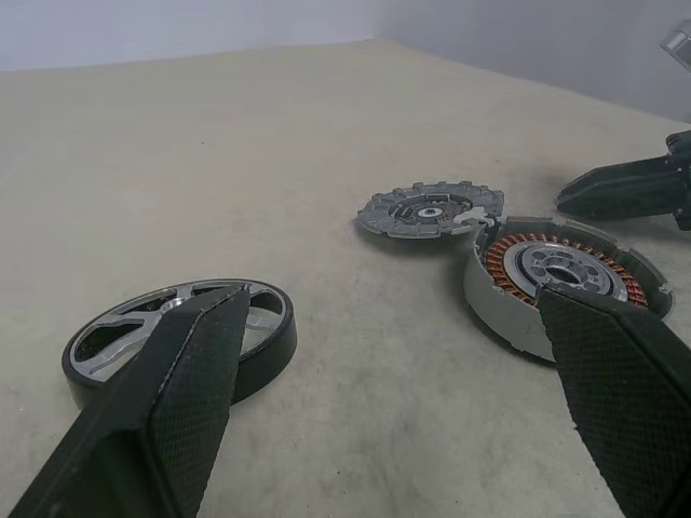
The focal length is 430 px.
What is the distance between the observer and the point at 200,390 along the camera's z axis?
72mm

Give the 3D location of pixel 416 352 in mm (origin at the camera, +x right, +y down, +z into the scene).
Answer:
(30, 38, 180)

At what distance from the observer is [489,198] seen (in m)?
0.25

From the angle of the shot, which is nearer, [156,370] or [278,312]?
[156,370]

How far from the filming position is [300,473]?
135 millimetres

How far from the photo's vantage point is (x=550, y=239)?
21.9 cm

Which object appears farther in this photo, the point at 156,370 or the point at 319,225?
the point at 319,225

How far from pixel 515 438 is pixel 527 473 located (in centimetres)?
1.3

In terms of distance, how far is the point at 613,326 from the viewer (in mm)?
73

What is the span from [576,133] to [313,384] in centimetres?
40.0

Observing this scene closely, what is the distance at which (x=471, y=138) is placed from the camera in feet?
1.28

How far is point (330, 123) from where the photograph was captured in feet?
1.33

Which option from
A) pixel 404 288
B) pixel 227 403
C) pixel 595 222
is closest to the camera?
pixel 227 403

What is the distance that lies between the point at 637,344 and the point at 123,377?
81 millimetres

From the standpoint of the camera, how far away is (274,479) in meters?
0.13

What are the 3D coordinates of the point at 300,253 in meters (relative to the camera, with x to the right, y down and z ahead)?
(-0.024, -0.005, 0.235)

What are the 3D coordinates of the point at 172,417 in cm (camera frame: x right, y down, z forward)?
(-2.5, 2.3, 6.2)

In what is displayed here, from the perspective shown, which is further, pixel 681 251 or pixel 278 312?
pixel 681 251

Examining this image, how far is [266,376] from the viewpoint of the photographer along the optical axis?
0.499 feet

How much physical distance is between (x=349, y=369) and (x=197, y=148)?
25.0cm

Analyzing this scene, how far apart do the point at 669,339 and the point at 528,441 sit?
0.10m

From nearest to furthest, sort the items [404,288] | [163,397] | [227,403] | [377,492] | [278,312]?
[163,397]
[227,403]
[377,492]
[278,312]
[404,288]
